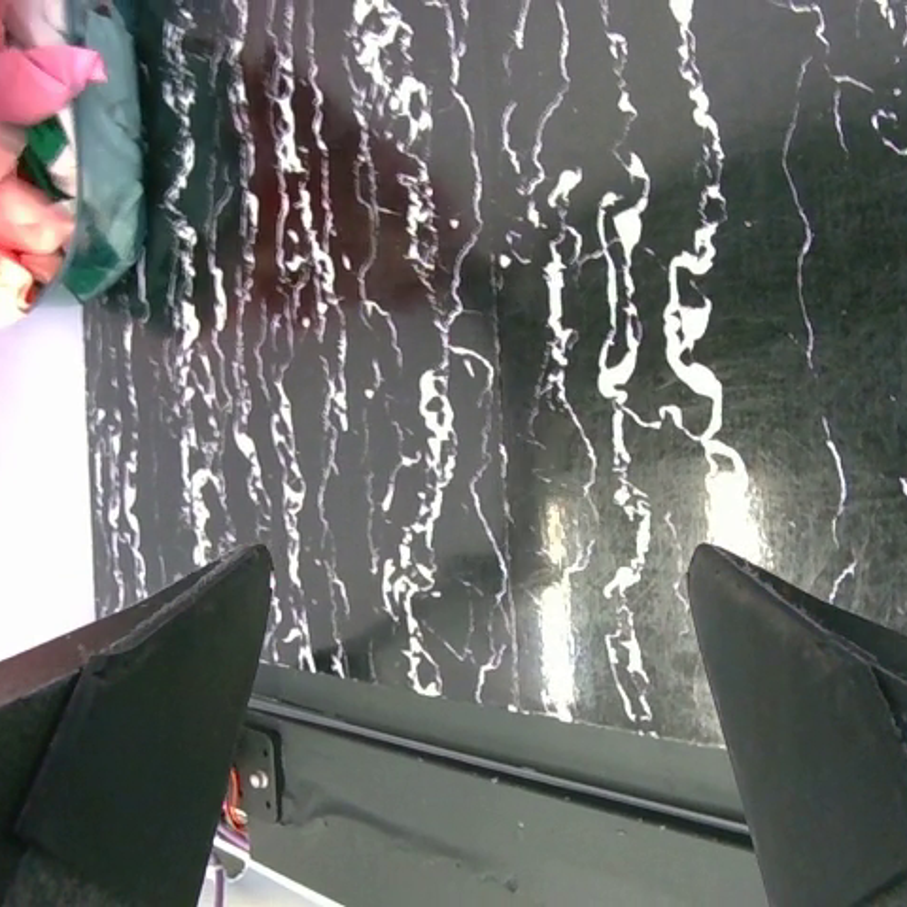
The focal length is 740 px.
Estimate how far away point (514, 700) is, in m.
0.422
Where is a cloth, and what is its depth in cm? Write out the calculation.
Position in the image: (17, 85)
Endpoints: (23, 49), (26, 123)
Size in the image = √((26 − 23)² + (123 − 49)²) = 74 px
Actual size ≈ 5.7 cm
Distance = focal length × actual size ÷ size in the image = 740 × 5.7 ÷ 74 = 57.0 cm
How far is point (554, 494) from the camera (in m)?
0.401
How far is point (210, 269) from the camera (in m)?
0.632
